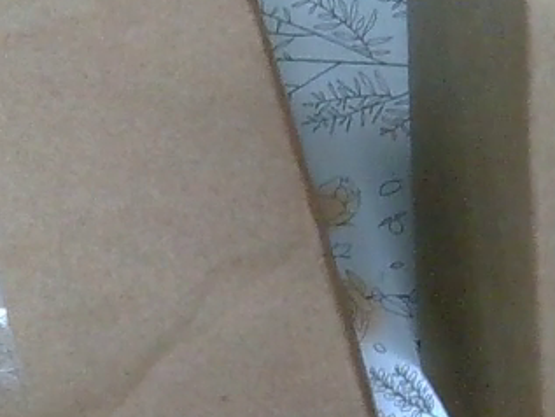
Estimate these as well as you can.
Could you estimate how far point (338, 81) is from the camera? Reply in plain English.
The z-distance from the camera to point (338, 81) is 25.3 cm.
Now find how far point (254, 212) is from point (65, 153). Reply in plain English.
The distance from point (65, 153) to point (254, 212) is 2.6 cm.
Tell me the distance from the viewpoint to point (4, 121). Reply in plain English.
The camera is separated from point (4, 121) by 8.9 cm.
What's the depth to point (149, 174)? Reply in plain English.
Point (149, 174) has a depth from the camera of 8.9 cm.
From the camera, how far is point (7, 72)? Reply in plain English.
The z-distance from the camera to point (7, 72) is 9.0 cm.
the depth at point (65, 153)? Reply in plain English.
The picture puts point (65, 153) at a depth of 8.9 cm.
